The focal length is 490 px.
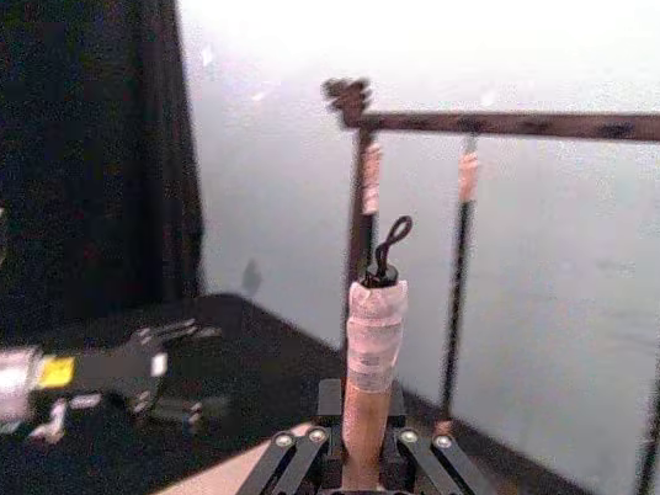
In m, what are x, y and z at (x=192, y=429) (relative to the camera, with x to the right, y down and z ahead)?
(-0.108, 0.143, 0.385)

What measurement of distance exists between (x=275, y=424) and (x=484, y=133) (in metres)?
0.406

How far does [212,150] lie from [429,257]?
21.47 inches

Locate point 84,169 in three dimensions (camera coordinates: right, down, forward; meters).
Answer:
(-0.462, -0.148, 0.911)

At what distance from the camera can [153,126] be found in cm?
95.9

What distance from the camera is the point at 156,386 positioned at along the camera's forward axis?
0.392 m

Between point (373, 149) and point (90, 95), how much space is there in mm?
750

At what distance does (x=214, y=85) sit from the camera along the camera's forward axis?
2.915ft

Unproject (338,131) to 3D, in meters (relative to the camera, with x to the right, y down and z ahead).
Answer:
(0.011, -0.158, 0.656)

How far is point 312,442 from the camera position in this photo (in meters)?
0.131

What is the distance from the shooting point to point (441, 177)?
1.752 ft

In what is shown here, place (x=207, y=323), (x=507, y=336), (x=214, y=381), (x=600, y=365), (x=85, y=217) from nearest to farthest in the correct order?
(x=600, y=365)
(x=507, y=336)
(x=214, y=381)
(x=207, y=323)
(x=85, y=217)

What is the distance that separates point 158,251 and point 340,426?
940 mm

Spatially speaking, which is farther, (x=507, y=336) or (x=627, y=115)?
(x=507, y=336)

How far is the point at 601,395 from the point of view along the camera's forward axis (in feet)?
1.428

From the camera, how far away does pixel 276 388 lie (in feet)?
2.049

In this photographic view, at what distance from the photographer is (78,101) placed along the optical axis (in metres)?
0.885

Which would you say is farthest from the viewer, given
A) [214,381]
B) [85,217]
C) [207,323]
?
[85,217]

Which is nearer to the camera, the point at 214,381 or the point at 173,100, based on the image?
the point at 214,381

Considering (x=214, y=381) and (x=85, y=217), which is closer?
(x=214, y=381)

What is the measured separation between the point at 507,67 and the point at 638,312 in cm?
24.8

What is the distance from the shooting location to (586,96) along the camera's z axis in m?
0.401

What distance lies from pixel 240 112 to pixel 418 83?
0.395m
